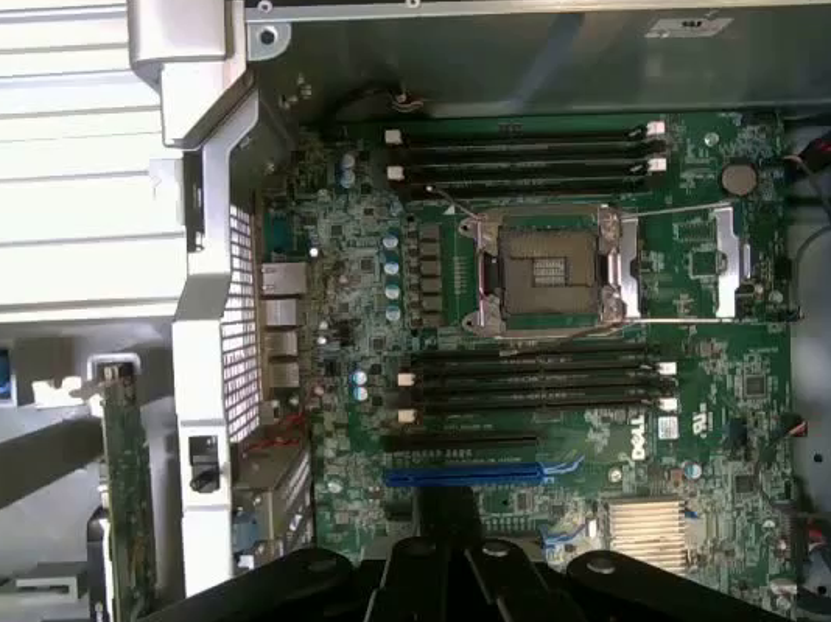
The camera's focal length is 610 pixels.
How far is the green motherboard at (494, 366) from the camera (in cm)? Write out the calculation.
True size ≈ 28.6 cm
Opposite edges: (299, 368), (789, 363)
Size in pixels = √((789 − 299)² + (368 − 363)²) = 490 px
Depth = focal length × true size / size in pixels = 610 × 28.6 / 490 = 35.6 cm
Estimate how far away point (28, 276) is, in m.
0.38
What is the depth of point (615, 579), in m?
0.10
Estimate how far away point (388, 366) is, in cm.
35.7
